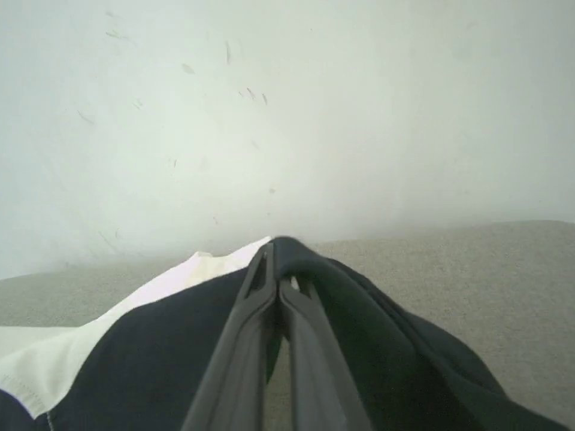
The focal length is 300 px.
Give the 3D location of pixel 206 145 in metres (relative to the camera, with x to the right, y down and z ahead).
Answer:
(-0.133, -0.115, 0.479)

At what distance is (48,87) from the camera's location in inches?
17.39

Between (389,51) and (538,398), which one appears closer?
(538,398)

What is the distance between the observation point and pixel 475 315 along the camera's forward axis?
0.28 m

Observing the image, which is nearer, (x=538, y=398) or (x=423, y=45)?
(x=538, y=398)

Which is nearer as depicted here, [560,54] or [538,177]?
[560,54]

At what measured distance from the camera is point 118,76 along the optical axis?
0.42 m

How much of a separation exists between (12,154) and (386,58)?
2.173 feet

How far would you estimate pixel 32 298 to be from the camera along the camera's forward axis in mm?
430

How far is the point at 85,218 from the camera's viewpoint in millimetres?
601

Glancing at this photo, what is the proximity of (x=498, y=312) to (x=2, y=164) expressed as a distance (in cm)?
81.3

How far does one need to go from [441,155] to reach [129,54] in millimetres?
479

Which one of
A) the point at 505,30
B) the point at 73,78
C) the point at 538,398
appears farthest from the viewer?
the point at 73,78

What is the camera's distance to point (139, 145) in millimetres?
490

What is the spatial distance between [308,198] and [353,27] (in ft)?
0.86

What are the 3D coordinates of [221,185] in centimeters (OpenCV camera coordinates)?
(-11.9, -5.3, 52.4)

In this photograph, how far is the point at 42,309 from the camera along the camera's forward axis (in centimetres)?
40.0

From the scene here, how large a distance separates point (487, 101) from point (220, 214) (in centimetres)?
45.5

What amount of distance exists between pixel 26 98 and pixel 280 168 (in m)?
0.43

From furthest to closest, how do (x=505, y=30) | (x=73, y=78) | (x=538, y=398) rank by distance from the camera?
(x=73, y=78) > (x=505, y=30) > (x=538, y=398)

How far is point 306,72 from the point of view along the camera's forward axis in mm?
402

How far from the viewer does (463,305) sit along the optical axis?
29.3cm

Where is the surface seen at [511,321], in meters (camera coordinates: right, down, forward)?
(0.204, 0.097, 0.273)
